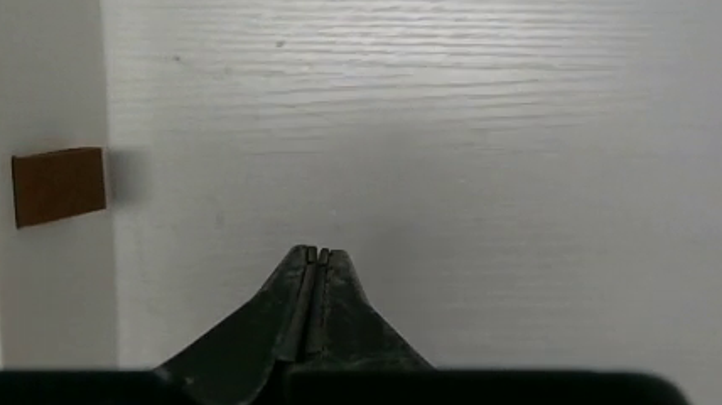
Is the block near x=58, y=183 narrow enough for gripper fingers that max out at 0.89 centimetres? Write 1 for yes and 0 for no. 0
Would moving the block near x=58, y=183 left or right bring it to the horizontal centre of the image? right
